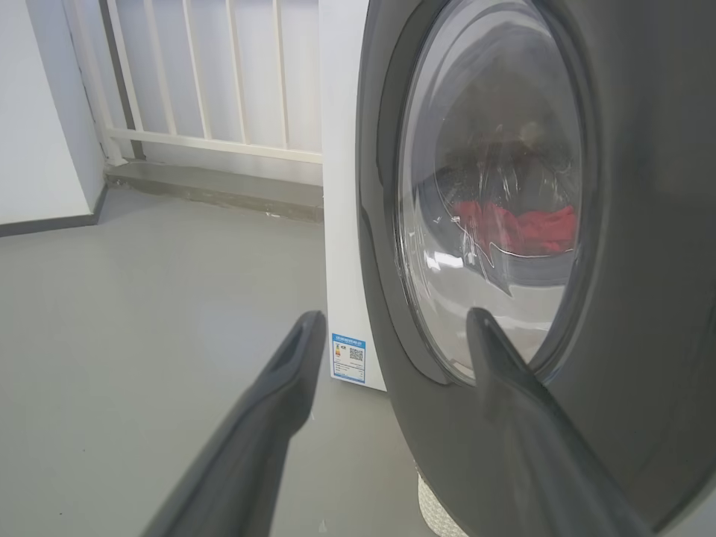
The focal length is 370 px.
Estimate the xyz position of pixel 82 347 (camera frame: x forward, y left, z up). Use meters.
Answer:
(0.708, 0.512, -0.149)

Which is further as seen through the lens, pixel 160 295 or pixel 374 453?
pixel 160 295

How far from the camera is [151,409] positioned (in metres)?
0.601

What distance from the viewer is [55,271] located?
0.927 metres

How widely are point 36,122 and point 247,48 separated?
24.54 inches

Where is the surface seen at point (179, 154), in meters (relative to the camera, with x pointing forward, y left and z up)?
(1.489, 0.687, 0.439)

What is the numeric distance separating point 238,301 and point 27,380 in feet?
1.240

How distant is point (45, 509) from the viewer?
0.464 meters

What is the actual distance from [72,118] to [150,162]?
1.183ft

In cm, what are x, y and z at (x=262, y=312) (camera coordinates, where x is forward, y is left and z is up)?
(83.0, 20.9, -10.1)

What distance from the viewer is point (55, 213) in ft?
3.835

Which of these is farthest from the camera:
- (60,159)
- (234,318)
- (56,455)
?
(60,159)

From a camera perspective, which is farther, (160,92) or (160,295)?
(160,92)

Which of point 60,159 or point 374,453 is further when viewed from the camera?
point 60,159

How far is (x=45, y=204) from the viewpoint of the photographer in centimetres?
115.1

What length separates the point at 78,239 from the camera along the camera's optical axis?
3.527 feet

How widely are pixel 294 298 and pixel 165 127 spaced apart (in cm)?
97.7

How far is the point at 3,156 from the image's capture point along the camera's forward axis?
3.501 feet

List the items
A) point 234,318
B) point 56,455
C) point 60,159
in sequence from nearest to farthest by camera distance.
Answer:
point 56,455 → point 234,318 → point 60,159

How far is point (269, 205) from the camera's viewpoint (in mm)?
1273

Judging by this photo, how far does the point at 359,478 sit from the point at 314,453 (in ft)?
0.263

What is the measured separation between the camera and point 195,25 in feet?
3.961

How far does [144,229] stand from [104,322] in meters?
0.445
